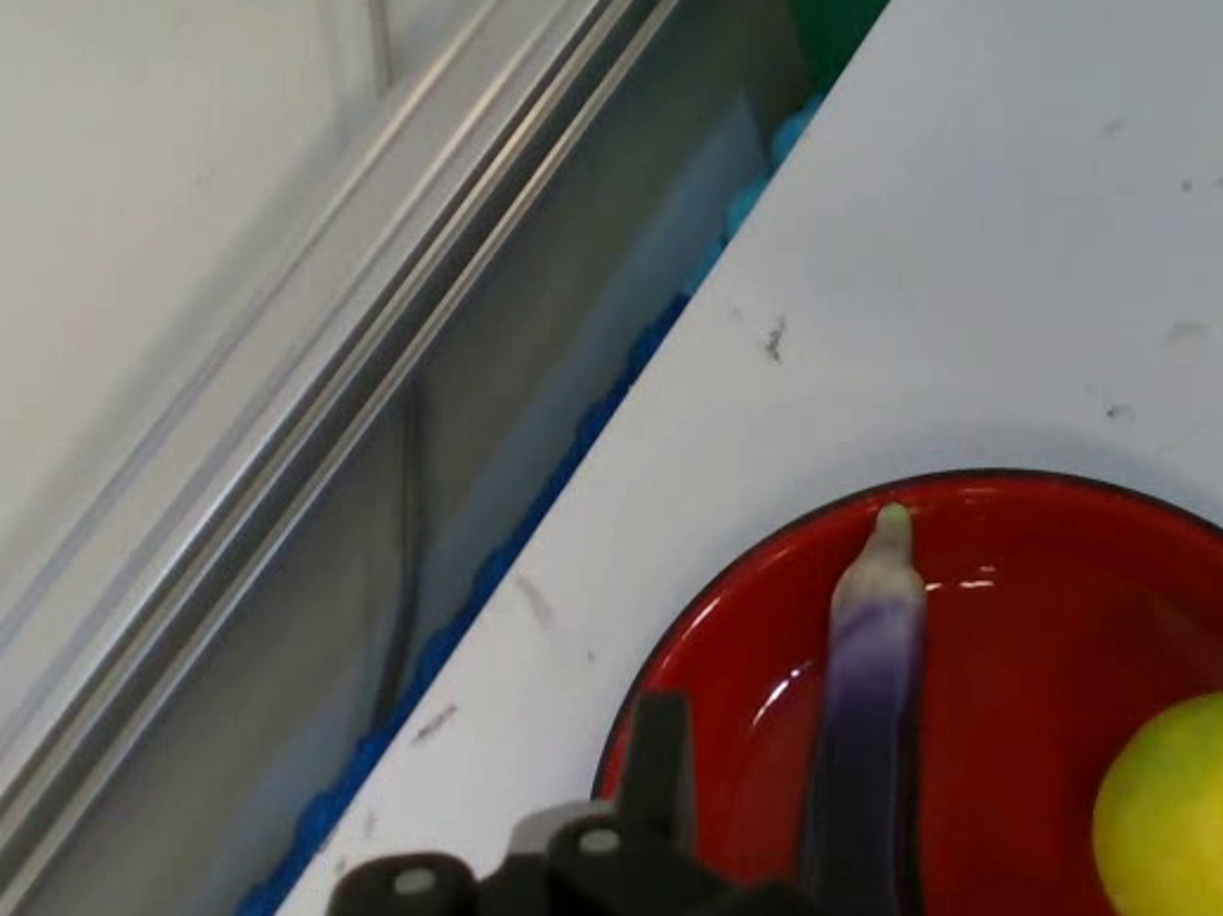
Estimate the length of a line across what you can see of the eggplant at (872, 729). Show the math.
True span ≈ 2.9 cm
Opposite edges: (819, 728), (913, 731)
Span in pixels = sqrt((913 - 819)^2 + (731 - 728)^2) = 94 px
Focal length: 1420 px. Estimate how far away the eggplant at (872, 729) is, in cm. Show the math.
Depth = focal length * true span / span in pixels = 1420 * 2.9 / 94 = 43.8 cm
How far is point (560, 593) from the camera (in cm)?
50.8
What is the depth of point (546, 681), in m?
0.496
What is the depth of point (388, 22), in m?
0.633
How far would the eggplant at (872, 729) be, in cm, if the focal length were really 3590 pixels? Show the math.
Depth = focal length * true span / span in pixels = 3590 * 2.9 / 94 = 110.8 cm
